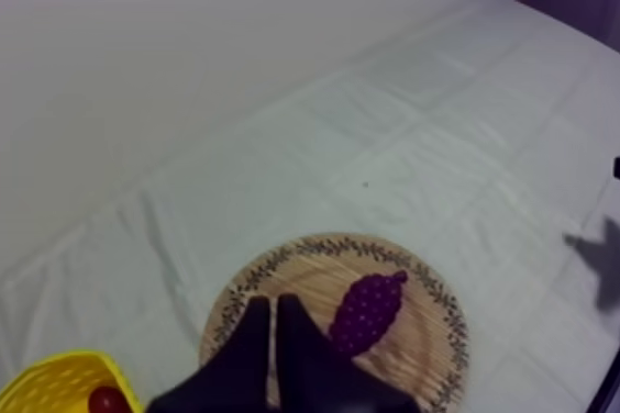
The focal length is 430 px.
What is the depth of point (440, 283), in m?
0.522
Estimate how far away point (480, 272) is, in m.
0.523
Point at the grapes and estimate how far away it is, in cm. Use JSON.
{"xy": [369, 314], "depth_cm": 50.2}
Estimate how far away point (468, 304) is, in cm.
49.8
